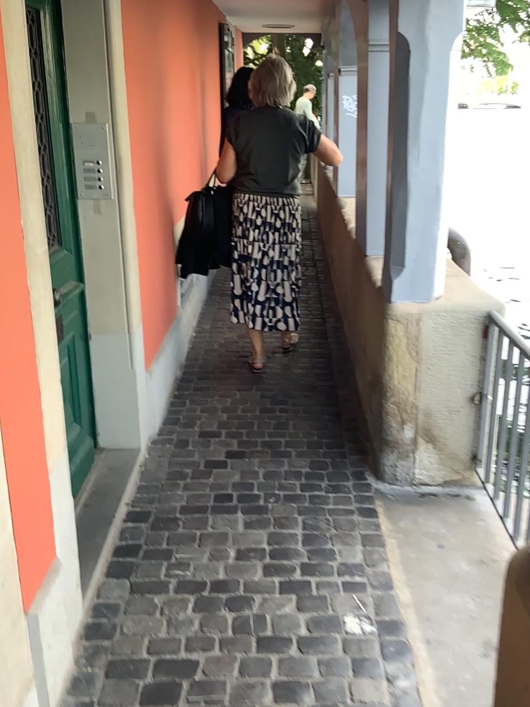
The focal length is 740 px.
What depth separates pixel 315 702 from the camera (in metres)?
1.92

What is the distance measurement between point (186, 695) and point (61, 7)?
86.2 inches

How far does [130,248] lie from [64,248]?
0.96 ft

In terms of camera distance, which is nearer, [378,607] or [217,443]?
[378,607]

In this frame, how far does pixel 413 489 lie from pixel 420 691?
1.06 meters

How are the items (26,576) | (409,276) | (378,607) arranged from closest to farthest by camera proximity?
1. (26,576)
2. (378,607)
3. (409,276)

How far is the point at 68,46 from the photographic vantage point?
8.57 feet

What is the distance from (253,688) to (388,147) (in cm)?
182

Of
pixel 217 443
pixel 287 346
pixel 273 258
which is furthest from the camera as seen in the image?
pixel 287 346

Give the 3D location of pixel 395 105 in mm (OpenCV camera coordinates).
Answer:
(460, -872, 2580)

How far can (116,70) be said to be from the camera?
2813 millimetres

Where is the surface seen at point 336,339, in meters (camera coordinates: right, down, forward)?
(0.41, -0.08, 4.19)

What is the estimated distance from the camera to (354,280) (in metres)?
4.11

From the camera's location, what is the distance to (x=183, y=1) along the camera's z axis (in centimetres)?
372

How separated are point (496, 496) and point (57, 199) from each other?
1859 mm

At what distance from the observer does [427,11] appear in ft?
7.94

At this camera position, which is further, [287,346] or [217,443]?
[287,346]

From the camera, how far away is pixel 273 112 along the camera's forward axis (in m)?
3.77

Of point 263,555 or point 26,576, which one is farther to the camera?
point 263,555

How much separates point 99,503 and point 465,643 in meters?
1.39

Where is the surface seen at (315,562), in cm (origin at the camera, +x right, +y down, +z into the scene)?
(17, 70, 250)

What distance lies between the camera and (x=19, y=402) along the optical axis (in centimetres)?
170

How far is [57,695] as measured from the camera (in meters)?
1.93
